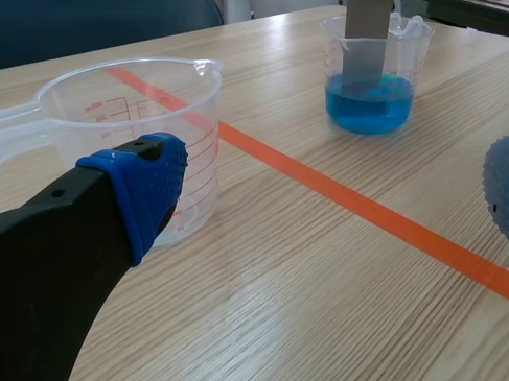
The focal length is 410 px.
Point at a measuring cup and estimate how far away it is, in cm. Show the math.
Position in the image: (372, 103)
Opposite edges: (326, 76), (418, 72)
Apparent size = √((418 - 326)² + (76 - 72)²) = 92 px
Actual size ≈ 7.5 cm
Distance = focal length × actual size / apparent size = 410 × 7.5 / 92 = 33.4 cm
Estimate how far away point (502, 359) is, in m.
0.178
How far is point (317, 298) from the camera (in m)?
0.205
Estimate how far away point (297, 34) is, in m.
0.659
